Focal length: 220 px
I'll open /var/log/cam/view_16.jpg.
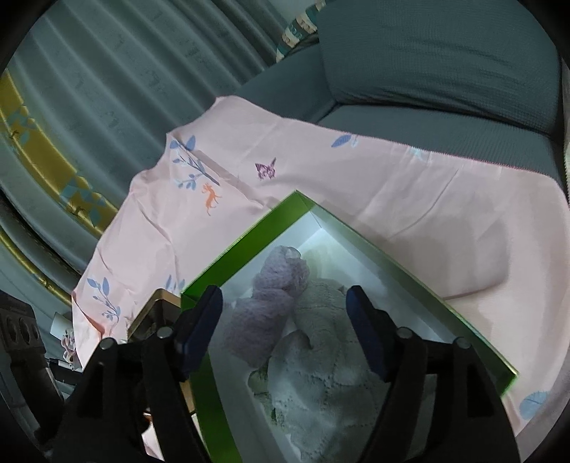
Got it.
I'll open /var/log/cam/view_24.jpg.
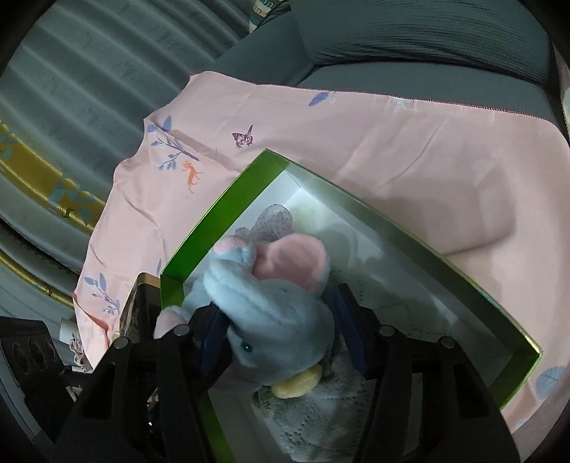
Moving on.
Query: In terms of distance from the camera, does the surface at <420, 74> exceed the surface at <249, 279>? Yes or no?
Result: yes
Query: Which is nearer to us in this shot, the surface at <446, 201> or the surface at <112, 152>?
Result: surface at <446, 201>
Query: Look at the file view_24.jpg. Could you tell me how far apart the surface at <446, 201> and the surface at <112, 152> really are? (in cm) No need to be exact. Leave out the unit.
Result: 115
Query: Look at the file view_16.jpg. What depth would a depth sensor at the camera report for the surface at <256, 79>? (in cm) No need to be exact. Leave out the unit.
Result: 61
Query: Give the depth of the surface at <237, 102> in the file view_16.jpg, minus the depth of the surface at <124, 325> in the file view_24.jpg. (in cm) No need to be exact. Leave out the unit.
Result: 31
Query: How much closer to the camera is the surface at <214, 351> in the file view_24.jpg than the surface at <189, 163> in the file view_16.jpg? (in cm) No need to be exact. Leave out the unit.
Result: 45
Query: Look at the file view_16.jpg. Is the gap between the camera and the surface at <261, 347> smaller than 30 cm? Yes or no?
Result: yes
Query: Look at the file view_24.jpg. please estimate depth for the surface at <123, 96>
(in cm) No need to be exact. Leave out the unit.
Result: 63
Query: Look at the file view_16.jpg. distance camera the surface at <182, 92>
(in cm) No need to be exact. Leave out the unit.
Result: 78
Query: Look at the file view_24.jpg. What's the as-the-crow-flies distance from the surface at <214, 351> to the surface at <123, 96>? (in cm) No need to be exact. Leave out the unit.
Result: 111
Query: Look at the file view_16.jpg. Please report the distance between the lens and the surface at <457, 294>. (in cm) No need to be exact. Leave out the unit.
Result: 15
